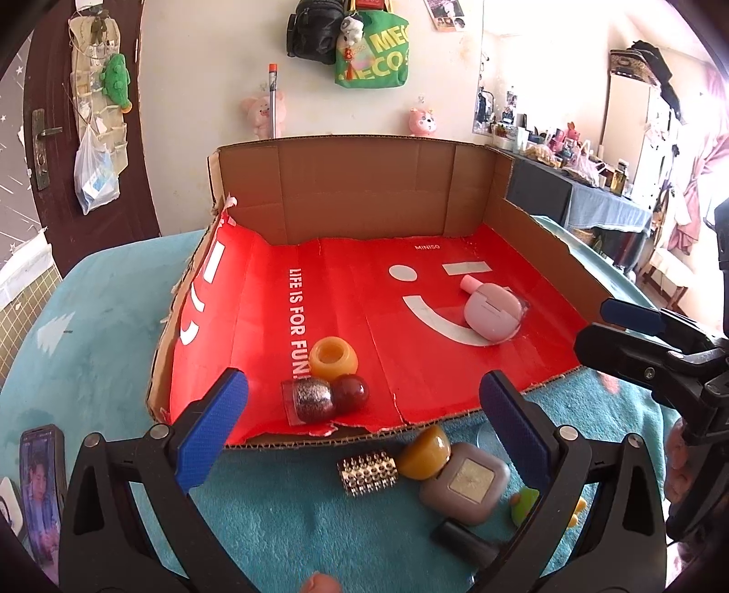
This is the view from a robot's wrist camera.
1. Could you figure out which of the pink case located at 493,311 and the studded metal roller located at 368,470 is farther away?
pink case
2. Please report the distance between the lens and the dark red cap located at 351,394. I need it in inches. Round it.
7
3. Which is further into the scene, the amber-capped grey perfume bottle located at 460,479 or pixel 232,194?
pixel 232,194
4. distance camera the red floor located at 346,292
I need it in inches. Round it.
11
5. Does pixel 200,185 or pixel 404,517 sit farther from the camera?
pixel 200,185
